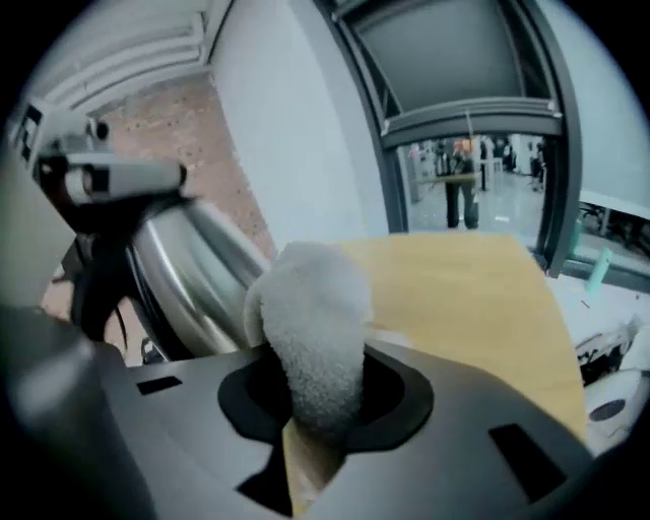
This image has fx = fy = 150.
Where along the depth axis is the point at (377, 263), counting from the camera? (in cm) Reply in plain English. I'd say 29 cm.
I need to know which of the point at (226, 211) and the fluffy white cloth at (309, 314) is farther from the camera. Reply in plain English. The point at (226, 211) sits farther back.
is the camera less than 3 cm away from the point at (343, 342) nope
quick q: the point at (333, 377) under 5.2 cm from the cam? nope
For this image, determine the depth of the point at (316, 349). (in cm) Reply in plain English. It's about 7 cm away.
